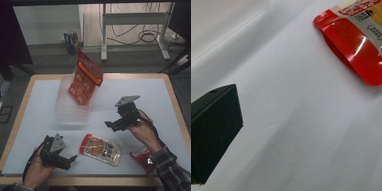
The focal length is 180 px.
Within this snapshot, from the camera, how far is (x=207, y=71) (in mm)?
170

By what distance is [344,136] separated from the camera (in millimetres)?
116

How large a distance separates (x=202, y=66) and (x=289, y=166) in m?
0.120

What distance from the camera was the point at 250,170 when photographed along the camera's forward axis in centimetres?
12.2

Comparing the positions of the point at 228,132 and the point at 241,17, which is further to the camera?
the point at 241,17

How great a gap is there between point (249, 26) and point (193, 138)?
0.476 ft

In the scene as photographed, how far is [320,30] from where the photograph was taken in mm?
149

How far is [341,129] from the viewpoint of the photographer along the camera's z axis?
0.118 m

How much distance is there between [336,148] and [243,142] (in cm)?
6.6

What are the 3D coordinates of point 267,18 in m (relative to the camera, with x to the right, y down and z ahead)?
(-0.018, -0.078, 0.185)

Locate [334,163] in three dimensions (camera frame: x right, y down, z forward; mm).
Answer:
(31, 44, 110)

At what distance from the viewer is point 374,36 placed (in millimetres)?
124

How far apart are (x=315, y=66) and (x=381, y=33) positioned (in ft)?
0.186

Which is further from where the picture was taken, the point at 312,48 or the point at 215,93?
the point at 312,48

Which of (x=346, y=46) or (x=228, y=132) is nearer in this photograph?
(x=228, y=132)

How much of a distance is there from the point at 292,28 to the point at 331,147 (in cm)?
11.7

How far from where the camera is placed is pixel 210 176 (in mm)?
128

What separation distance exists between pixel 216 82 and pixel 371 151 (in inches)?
5.27

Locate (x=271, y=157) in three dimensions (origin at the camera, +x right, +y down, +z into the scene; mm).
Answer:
(-9, 42, 122)

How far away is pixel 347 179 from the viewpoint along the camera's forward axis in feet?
0.343

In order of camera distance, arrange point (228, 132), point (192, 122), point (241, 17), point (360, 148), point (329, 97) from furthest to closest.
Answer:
point (241, 17)
point (329, 97)
point (360, 148)
point (228, 132)
point (192, 122)

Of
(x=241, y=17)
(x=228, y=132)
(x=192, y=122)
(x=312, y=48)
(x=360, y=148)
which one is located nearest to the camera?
(x=192, y=122)

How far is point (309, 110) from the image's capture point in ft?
0.427
